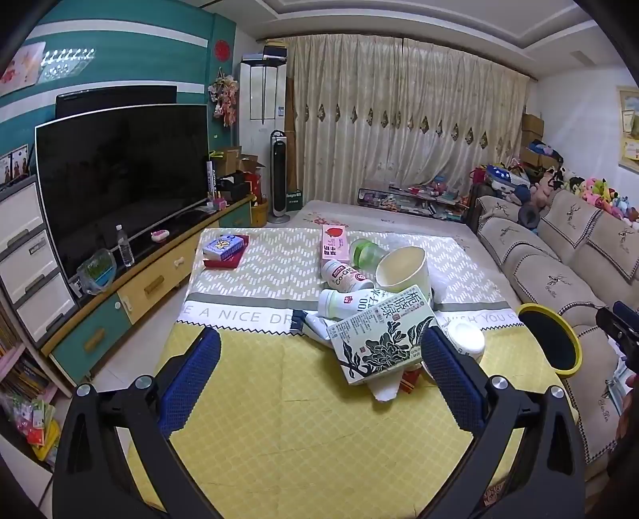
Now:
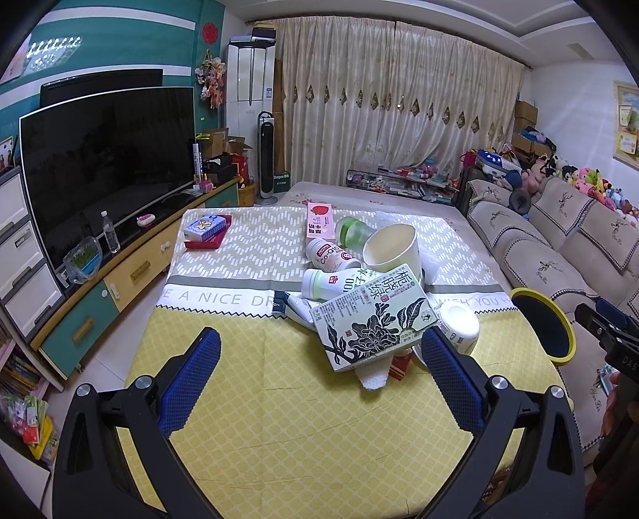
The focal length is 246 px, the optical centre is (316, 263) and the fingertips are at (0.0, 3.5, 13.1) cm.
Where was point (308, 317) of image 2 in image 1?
[324, 335]
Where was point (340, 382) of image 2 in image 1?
[354, 395]
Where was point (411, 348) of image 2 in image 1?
[420, 363]
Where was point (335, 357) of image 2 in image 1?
[349, 371]
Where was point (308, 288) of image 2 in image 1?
[324, 307]
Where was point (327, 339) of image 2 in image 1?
[342, 355]
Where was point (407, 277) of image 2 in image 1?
[416, 297]
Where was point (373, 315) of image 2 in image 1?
[385, 333]
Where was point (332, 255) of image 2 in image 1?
[347, 276]
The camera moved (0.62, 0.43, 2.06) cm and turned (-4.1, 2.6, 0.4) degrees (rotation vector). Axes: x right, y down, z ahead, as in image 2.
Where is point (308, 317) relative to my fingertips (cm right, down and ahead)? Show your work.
Match in image 1: (324, 335)
Lens distortion: small
Without the rotation = (324, 335) rotated by (4.1, -2.6, -0.4) degrees = (313, 316)
Parallax in x = 313 - 308 = 5 px, too small to triangulate
Depth ~ 28.6 cm
Right of the camera ~ -1.0 cm
Down from the camera ~ 6.5 cm
From the fingertips = (right, down, depth) - fingertips = (-1.0, 6.5, 28.6) - (0.0, 3.5, 13.1) = (-1.0, 3.0, 15.5) cm
Between the fingers? no
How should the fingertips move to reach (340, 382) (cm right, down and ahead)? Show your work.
Match in image 1: (354, 395)
Lens distortion: too large to triangulate
Depth ~ 23.9 cm
Right of the camera ~ 2.5 cm
Down from the camera ~ 12.7 cm
From the fingertips = (right, down, depth) - fingertips = (2.5, 12.7, 23.9) - (0.0, 3.5, 13.1) = (2.5, 9.2, 10.8) cm
Between the fingers? no
